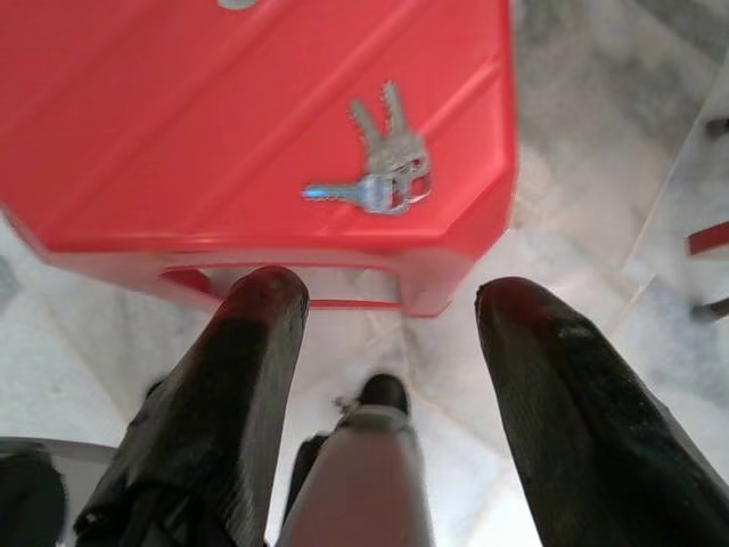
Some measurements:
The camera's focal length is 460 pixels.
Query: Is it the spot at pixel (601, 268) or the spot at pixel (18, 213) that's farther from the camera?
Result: spot at pixel (601, 268)
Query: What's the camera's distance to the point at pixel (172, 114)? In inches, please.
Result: 9.0
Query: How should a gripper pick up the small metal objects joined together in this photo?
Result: Pinch them gently by their wide heads
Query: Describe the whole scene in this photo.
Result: A bunch of metal keys lies on a bright red, ridged surface, seen from above. Two dark gripper fingers reach in from the bottom of the view. Below is a pale, marbled tile floor, with parts of other objects showing at the edges.
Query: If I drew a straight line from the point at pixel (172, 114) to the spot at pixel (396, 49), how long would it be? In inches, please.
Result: 4.6
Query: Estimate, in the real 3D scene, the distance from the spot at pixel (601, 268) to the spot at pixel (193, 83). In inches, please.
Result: 24.6
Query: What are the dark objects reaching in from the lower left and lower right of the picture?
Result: Gripper fingers
